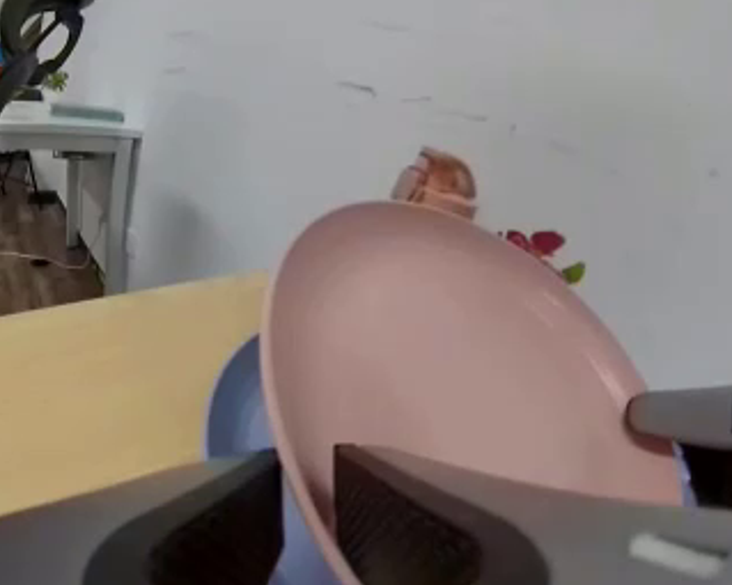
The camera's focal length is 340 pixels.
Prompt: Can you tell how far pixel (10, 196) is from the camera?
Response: 150.3cm

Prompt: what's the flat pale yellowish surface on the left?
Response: It's a light wood tabletop.

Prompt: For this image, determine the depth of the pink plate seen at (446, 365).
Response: 18.5cm

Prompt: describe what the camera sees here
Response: A gripper is holding a tilted plate above another dish on a light wood table next to a scuffed white wall, with a desk off to the side.

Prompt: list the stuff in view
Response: pink plate, blue dish, wooden table, gripper fingers, white desk, red and green decoration

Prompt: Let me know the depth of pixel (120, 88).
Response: 93.2cm

